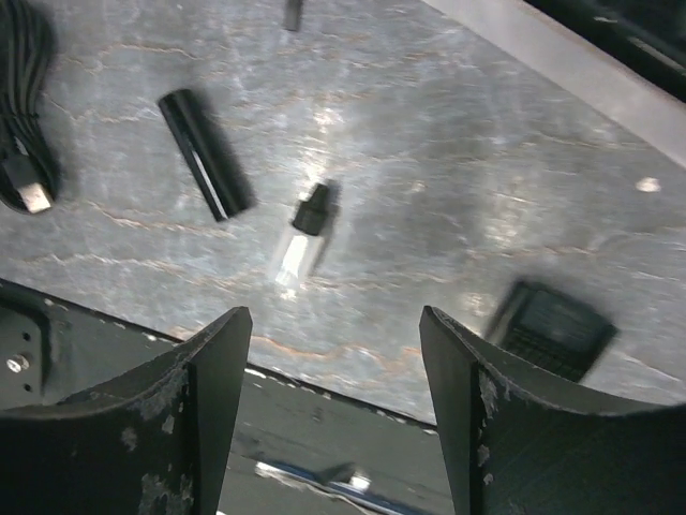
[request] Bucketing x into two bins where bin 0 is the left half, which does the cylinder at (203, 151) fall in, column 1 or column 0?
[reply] column 0
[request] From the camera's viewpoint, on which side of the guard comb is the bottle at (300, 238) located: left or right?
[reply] left
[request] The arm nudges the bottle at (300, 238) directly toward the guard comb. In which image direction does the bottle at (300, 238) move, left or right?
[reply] right
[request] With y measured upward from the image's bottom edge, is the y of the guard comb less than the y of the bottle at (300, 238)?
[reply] yes
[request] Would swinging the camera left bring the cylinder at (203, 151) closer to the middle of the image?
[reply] yes
